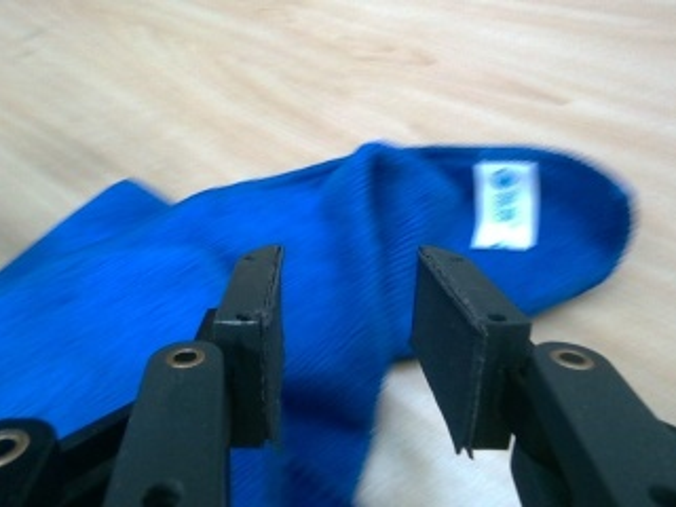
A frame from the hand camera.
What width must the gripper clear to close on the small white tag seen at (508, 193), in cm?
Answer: 2 cm
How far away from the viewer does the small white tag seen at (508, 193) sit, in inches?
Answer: 7 in
